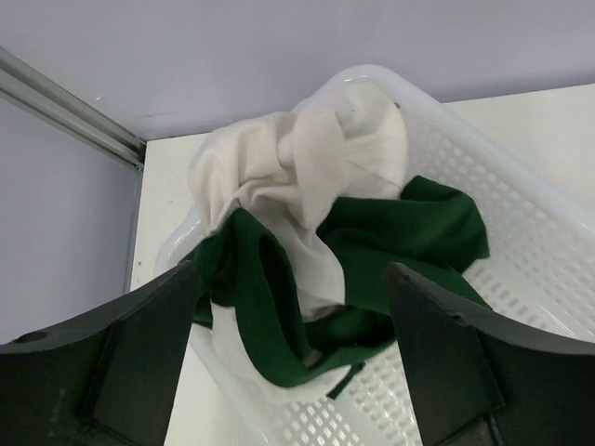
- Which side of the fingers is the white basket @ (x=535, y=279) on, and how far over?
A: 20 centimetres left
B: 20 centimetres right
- B: 20 centimetres right
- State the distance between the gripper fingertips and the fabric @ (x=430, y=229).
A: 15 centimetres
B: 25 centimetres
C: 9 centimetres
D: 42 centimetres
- A: 15 centimetres
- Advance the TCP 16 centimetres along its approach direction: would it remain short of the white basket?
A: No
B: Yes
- A: No
